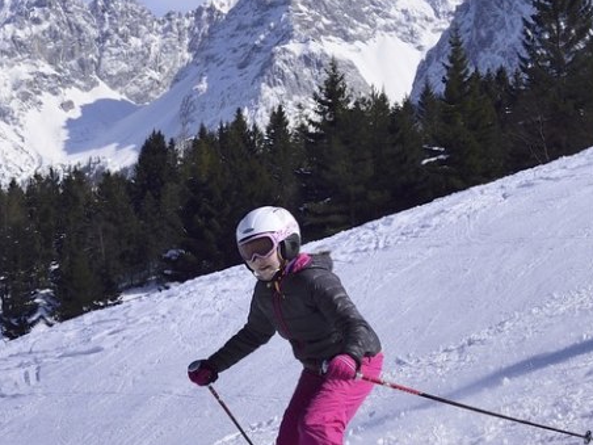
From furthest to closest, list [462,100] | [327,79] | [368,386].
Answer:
[327,79], [462,100], [368,386]

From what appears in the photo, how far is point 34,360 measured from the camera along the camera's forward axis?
1792 centimetres

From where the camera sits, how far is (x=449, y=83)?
51544 millimetres

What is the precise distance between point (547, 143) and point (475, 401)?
126 ft

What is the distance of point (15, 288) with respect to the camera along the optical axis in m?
83.5

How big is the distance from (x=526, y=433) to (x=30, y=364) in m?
11.2

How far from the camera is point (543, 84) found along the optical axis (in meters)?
51.7

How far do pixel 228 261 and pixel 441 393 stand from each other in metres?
51.6

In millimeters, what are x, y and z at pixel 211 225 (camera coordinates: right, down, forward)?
(-3354, 113, 61873)

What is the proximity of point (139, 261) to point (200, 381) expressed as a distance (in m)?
76.7

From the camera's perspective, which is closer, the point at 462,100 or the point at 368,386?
the point at 368,386

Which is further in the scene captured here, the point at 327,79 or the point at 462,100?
the point at 327,79

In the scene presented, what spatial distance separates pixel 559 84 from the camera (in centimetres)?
5005

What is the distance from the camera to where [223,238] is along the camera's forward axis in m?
60.8

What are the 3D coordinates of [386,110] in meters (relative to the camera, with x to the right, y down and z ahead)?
(3.52, -4.34, 55.33)

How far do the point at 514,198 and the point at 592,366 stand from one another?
9391 millimetres

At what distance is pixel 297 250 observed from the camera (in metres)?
6.83

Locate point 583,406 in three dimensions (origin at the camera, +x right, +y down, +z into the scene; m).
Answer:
(1.52, 0.99, 7.42)

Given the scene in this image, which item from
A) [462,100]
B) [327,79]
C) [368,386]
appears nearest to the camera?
[368,386]

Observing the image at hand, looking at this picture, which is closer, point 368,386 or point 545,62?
point 368,386

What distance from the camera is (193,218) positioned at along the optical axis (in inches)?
2504

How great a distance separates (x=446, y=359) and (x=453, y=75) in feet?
137

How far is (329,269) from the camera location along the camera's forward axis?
680 centimetres
